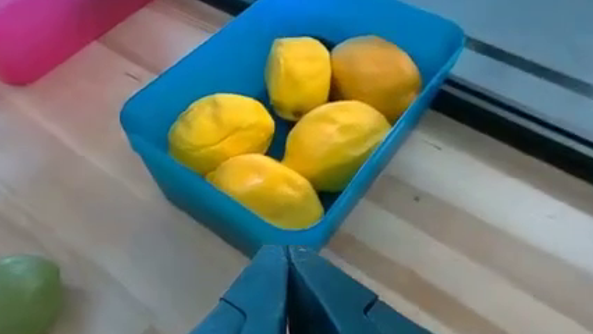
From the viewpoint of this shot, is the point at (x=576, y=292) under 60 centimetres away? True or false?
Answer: True
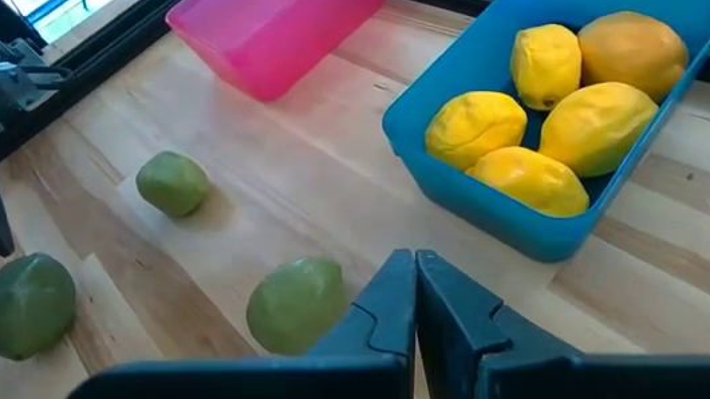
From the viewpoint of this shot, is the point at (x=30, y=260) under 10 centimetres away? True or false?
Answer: False
